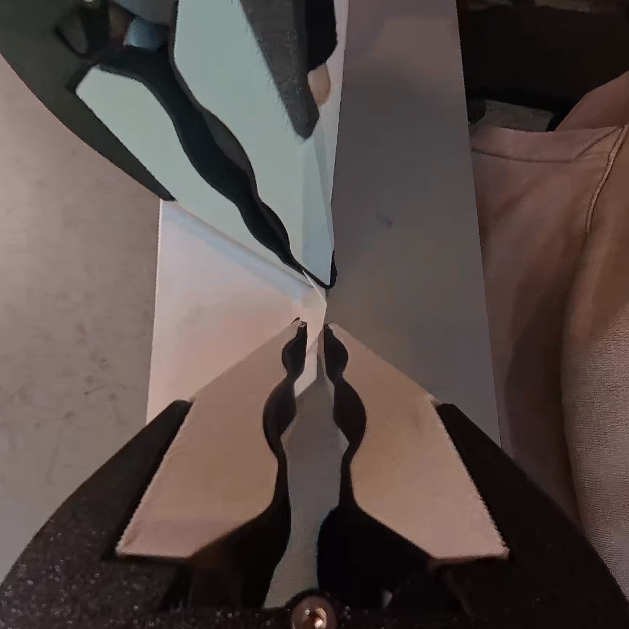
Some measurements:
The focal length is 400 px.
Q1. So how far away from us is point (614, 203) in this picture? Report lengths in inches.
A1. 8.2 inches.

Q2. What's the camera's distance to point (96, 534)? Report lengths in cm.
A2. 6.2 centimetres.

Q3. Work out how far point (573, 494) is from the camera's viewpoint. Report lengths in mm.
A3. 175 millimetres.

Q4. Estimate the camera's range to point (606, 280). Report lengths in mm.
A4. 186 millimetres.

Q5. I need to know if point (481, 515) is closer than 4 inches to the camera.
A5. Yes.

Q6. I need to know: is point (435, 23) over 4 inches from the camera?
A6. Yes.

